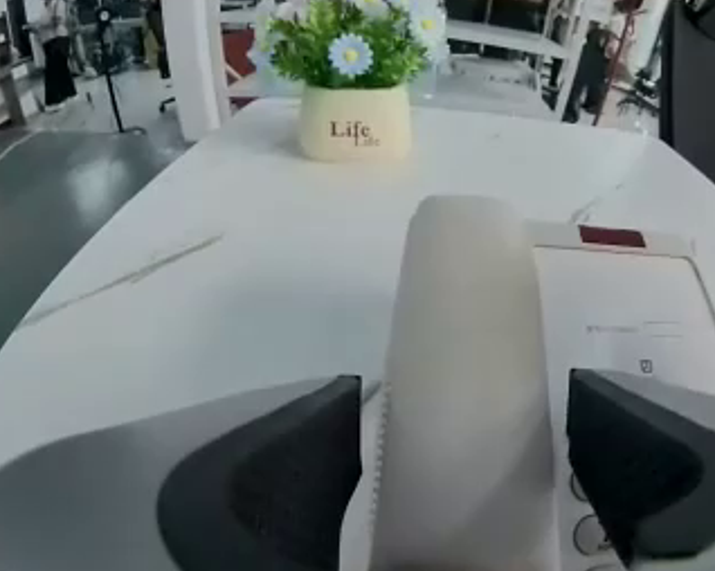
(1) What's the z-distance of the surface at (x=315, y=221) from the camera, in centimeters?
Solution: about 28.0 cm
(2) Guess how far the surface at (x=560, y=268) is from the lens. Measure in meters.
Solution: about 0.136 m
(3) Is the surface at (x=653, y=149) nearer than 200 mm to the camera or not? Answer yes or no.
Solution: no
